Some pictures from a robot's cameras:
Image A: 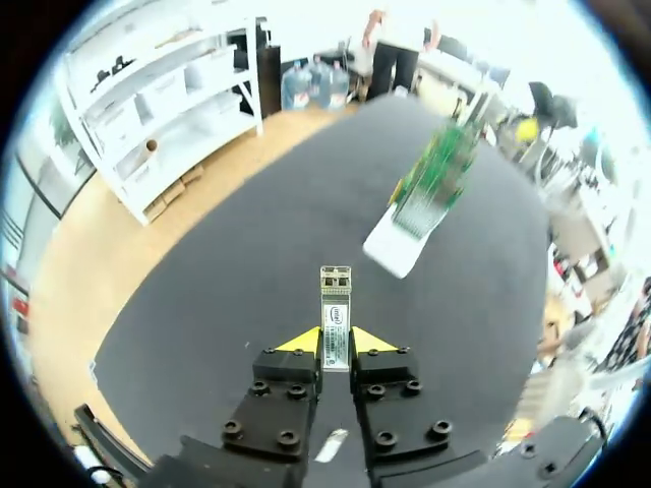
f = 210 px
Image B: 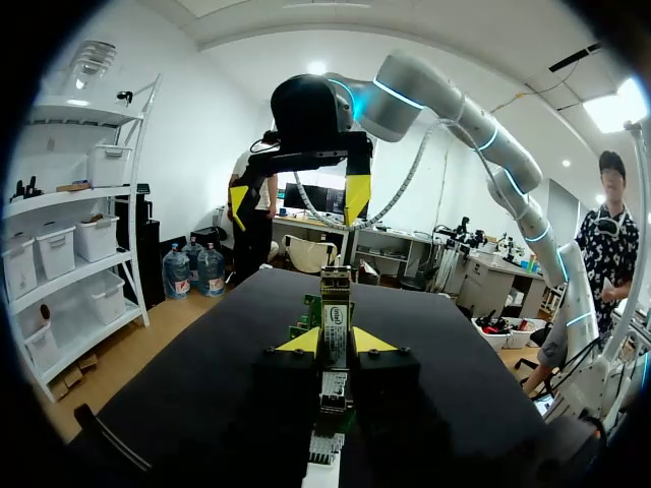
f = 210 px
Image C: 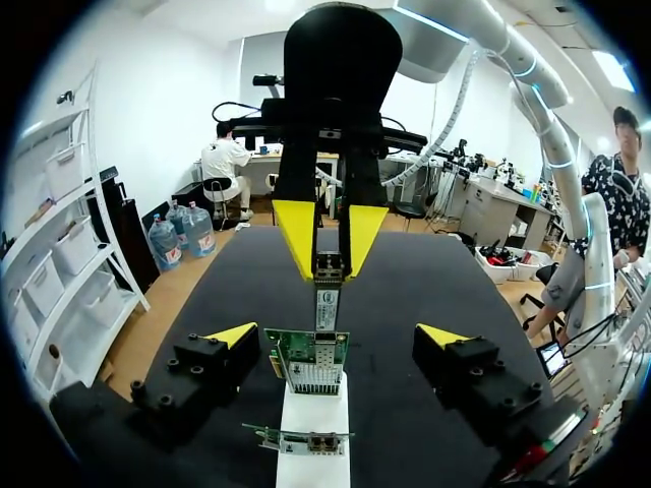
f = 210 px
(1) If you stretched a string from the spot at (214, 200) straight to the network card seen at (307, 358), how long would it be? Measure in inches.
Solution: I get 88.6 inches.
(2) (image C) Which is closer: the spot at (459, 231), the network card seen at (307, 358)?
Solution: The network card seen at (307, 358) is nearer the lens.
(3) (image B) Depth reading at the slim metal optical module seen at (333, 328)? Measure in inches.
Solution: About 4.3 inches.
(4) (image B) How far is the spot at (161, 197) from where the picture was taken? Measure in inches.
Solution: 61.4 inches or so.
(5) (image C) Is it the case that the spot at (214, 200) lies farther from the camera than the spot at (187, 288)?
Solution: yep
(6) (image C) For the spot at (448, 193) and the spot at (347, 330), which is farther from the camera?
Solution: It would be the spot at (448, 193).
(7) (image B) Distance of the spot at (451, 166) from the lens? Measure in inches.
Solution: Depth: 106.8 inches.
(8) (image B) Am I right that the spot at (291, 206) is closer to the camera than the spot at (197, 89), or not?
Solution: nope
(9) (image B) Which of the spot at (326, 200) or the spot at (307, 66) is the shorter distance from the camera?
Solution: That would be the spot at (307, 66).
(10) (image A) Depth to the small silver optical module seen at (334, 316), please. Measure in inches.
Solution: That's 4.2 inches.
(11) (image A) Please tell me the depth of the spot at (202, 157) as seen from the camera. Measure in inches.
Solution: Close to 45.4 inches.
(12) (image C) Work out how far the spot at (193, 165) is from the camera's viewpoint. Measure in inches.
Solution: Maybe 83.5 inches.
